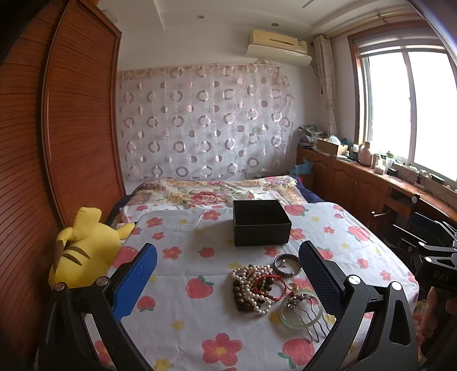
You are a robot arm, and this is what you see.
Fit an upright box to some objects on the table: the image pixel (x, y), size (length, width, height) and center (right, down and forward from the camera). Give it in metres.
pearl bead necklace: [244, 278]; [0.084, 0.071, 0.024]; [0.038, 0.171, 0.255] m

